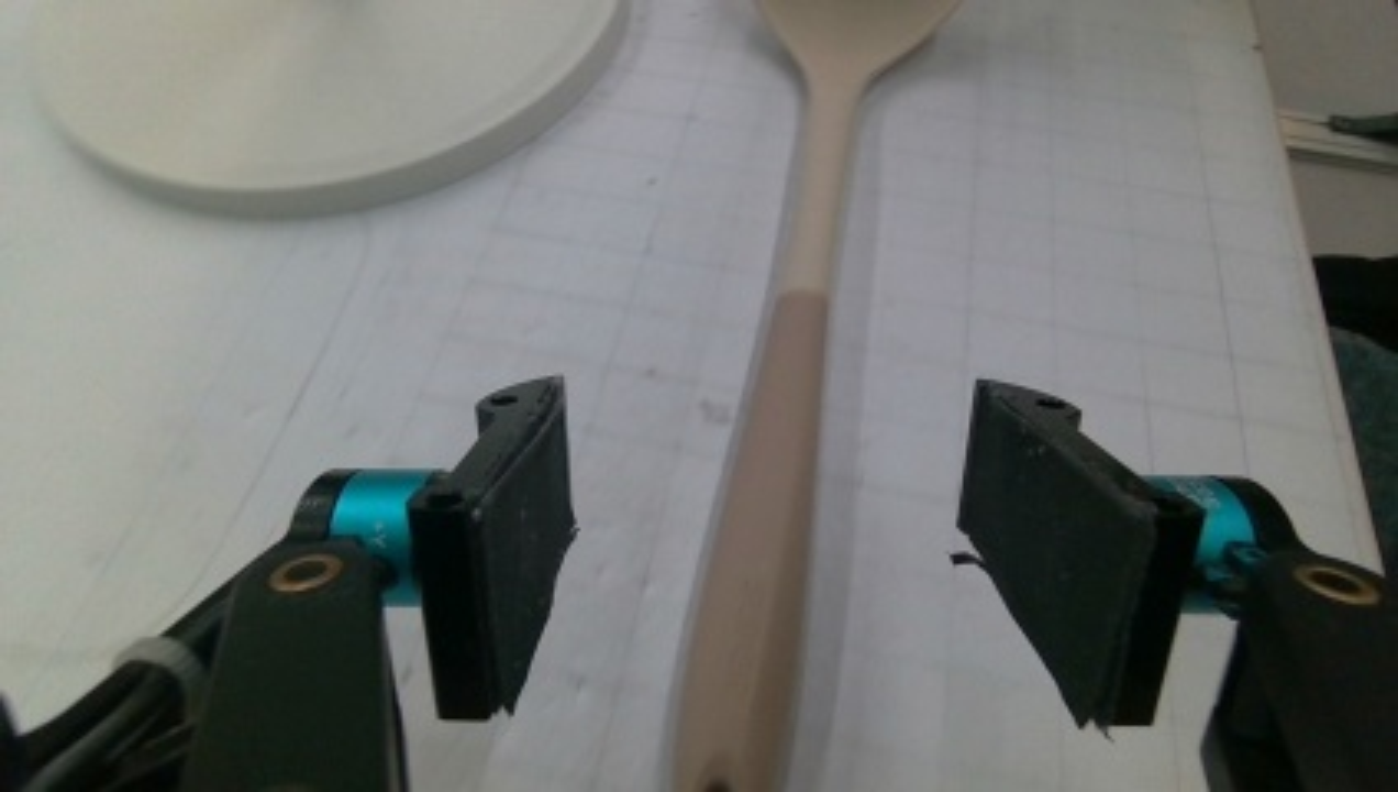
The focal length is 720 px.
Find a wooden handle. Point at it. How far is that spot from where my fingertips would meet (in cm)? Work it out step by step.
Where the fingertips would meet: at (760, 443), depth ≈ 11.4 cm
Wooden handle: at (743, 631), depth ≈ 14.9 cm
Ahead = object depth − fingertip depth = 14.9 − 11.4 = 3.5 cm
Right of the fingertips ≈ 0.0 cm
Down from the fingertips ≈ 4.2 cm
Total distance = √(ahead² + right² + down²) = √(3.5² + 0.0² + 4.2²) = 5.5 cm
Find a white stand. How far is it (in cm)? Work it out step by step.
Position in the image: (265, 107)
Edges: (47, 107), (568, 107)
Apparent span = 568 − 47 = 521 px
Real span ≈ 16.9 cm
Distance from the camera = focal length × real span / apparent span = 720 × 16.9 / 521 = 23.4 cm
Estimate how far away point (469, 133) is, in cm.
22.4
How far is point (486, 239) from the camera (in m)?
0.218
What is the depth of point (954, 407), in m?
0.190
